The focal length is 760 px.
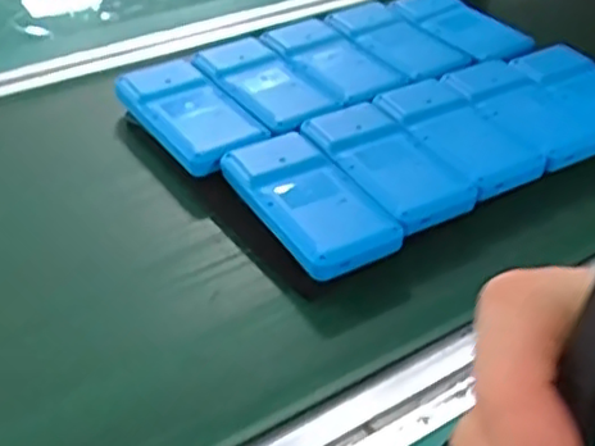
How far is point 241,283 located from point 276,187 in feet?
0.239

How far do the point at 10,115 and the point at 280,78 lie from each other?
220 millimetres

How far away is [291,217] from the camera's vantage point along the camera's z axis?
49.8 cm

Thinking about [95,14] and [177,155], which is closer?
[177,155]

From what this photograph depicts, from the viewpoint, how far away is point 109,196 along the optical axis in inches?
22.37

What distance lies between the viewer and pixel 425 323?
1.493 ft

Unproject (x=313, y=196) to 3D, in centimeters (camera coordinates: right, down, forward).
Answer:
(1.1, -1.8, 51.4)

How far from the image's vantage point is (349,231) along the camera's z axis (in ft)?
1.598

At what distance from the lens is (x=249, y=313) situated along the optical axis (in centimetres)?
47.1

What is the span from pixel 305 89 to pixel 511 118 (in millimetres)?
169

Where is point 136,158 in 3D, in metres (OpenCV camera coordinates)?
(-0.124, -0.050, 0.592)

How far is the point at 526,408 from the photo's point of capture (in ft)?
0.428

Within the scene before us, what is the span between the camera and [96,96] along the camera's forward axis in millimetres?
625

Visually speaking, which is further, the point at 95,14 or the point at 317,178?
the point at 95,14

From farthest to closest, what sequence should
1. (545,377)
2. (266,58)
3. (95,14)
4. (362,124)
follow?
1. (95,14)
2. (266,58)
3. (362,124)
4. (545,377)

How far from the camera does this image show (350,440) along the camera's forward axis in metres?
0.404

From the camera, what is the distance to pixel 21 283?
20.40 inches

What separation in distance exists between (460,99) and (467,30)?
11.9 cm

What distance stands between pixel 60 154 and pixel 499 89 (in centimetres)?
36.2

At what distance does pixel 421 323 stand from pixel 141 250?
196 millimetres

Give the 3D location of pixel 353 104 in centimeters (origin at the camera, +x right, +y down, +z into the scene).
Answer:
(4.5, -9.6, 61.4)

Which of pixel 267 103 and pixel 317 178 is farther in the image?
pixel 267 103

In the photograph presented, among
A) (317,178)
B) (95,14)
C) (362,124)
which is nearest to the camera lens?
(317,178)
